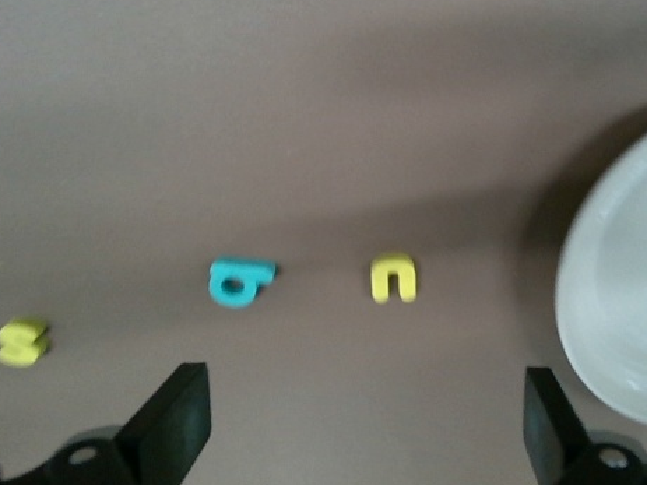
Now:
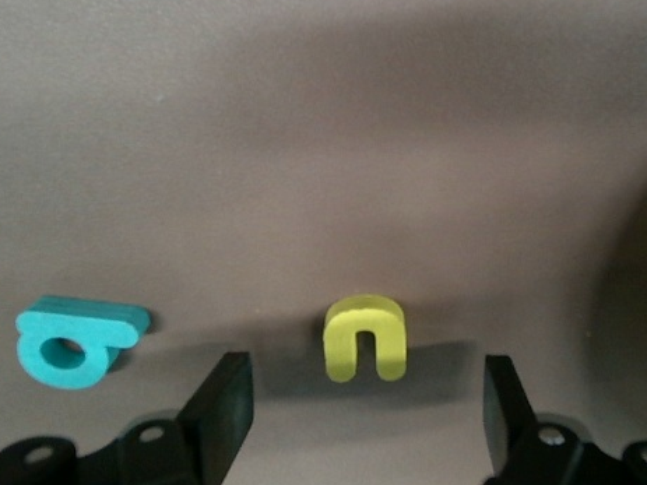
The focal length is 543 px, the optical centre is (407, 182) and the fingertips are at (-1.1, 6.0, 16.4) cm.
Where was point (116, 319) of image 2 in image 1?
[261, 267]
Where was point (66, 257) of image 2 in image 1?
[234, 234]
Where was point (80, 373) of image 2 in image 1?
[241, 297]
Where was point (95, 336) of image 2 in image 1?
[250, 276]
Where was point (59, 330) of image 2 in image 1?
[231, 273]
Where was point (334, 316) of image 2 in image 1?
[377, 265]
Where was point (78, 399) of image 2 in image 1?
[234, 313]
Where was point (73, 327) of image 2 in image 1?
[238, 271]
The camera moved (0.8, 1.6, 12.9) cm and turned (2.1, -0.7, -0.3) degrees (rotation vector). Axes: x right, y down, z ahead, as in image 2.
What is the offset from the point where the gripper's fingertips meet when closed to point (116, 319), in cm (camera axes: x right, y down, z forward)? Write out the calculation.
Match in image 1: (261, 267)
Lens distortion: small
With the camera's turn undone = (261, 267) rotated by (-2.1, 0.7, 0.3) degrees = (267, 286)
Parallax in x = 267 - 116 = 151 px
Pixels from centre = 267 - 407 = -140 px
Depth = (focal length · move right - pixels from centre · move ahead) / parallax = (543 · 0.8 - (-140) · 12.9) / 151 = (434.4 - (-1806)) / 151 = 2240.4 / 151 = 14.8 cm
Right of the camera = (x - centre x) · depth / focal length = (116 - 407) · 14.8 / 543 = -7.9 cm
Down from the camera = (y - centre y) · depth / focal length = (319 - 182) · 14.8 / 543 = 3.7 cm
From the fingertips = (right, down, depth) - fingertips = (-7.9, 3.7, 14.8) - (-1.1, 6.0, 16.4) = (-6.8, -2.3, -1.6) cm
Between the fingers? no
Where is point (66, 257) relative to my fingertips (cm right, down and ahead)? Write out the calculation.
Match in image 1: (234, 234)
Lens distortion: small
With the camera's turn undone = (234, 234) rotated by (-2.1, 0.7, 0.3) degrees = (240, 253)
Parallax in x = 240 - 66 = 174 px
Pixels from centre = 240 - 407 = -167 px
Depth = (focal length · move right - pixels from centre · move ahead) / parallax = (543 · 0.8 - (-167) · 12.9) / 174 = (434.4 - (-2154.3)) / 174 = 2588.7 / 174 = 14.9 cm
Right of the camera = (x - centre x) · depth / focal length = (66 - 407) · 14.9 / 543 = -9.4 cm
Down from the camera = (y - centre y) · depth / focal length = (257 - 182) · 14.9 / 543 = 2.1 cm
From the fingertips = (right, down, depth) - fingertips = (-9.4, 2.1, 14.9) - (-1.1, 6.0, 16.4) = (-8.3, -3.9, -1.5) cm
Between the fingers? no
